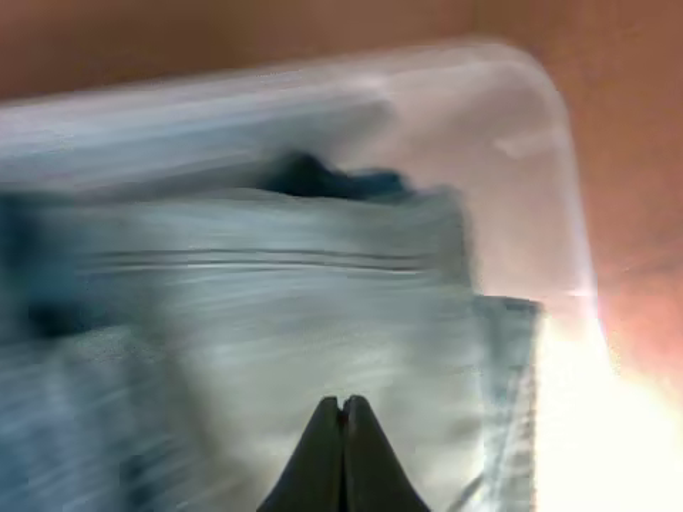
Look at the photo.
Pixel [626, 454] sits 0.34m from the camera.
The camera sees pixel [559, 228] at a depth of 0.32m.
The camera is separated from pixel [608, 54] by 0.32m.
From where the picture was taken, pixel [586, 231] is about 0.32m away.
